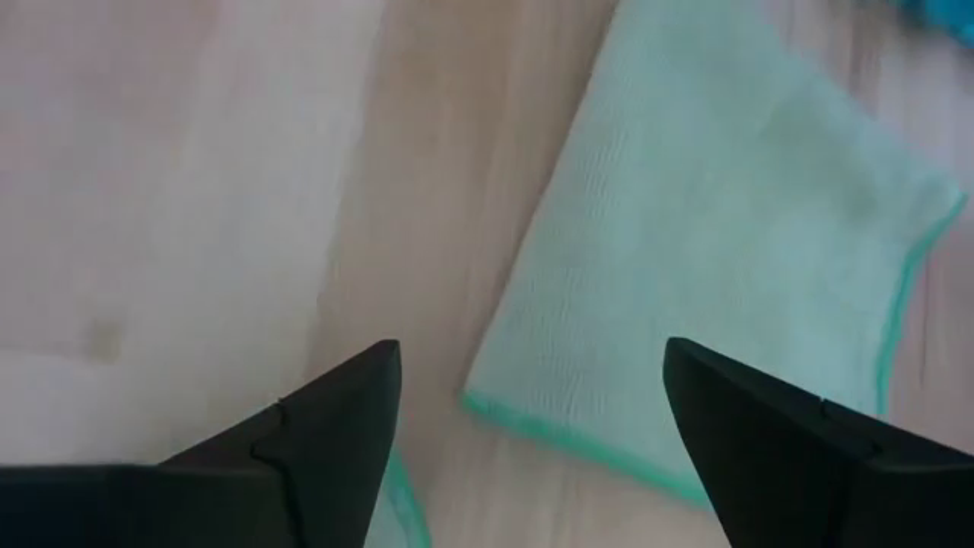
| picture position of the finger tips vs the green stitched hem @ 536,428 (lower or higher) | higher |
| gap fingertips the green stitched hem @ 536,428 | 7.2 centimetres |
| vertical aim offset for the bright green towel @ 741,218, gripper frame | 0.6 centimetres up |
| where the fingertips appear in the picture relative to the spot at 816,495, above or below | above |
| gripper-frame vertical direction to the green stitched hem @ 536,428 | down |
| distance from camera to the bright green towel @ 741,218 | 21.9 centimetres |
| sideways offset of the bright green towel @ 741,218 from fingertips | 10.1 centimetres to the right |
